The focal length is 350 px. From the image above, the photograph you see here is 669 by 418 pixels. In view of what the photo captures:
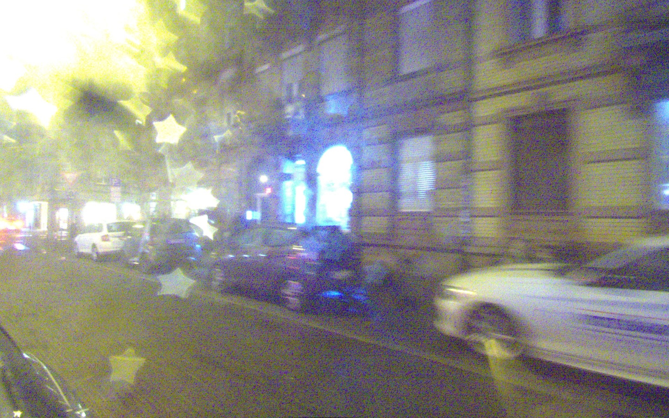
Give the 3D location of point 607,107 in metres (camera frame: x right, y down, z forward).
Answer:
(5.41, -1.90, 6.74)

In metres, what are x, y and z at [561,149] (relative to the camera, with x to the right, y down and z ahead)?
(4.92, -1.19, 7.35)

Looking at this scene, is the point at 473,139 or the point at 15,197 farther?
the point at 15,197

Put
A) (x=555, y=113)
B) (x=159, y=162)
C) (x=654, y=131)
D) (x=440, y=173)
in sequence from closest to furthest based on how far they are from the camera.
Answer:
1. (x=654, y=131)
2. (x=555, y=113)
3. (x=440, y=173)
4. (x=159, y=162)

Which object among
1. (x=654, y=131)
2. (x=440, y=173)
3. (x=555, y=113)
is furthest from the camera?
(x=440, y=173)

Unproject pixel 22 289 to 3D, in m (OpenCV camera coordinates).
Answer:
(-6.35, 1.65, 7.19)

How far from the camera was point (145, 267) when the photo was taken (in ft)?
31.3

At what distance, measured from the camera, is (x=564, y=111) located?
7349 millimetres

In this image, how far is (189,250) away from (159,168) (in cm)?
1115

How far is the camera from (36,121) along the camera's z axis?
44.8 metres

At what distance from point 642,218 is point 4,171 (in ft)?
276

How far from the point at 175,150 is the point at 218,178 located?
4.56m

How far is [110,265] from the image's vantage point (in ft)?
39.4

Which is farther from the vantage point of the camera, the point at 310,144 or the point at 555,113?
the point at 310,144

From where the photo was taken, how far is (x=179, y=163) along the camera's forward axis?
716 inches

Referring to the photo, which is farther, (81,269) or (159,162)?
(159,162)

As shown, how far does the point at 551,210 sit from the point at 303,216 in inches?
284

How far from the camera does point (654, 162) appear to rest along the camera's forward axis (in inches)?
247

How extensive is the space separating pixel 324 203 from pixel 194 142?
28.7ft

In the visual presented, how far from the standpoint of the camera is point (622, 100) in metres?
6.64

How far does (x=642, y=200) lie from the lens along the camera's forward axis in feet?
20.9

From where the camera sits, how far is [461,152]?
8.55 meters

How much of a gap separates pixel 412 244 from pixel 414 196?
1.32 metres
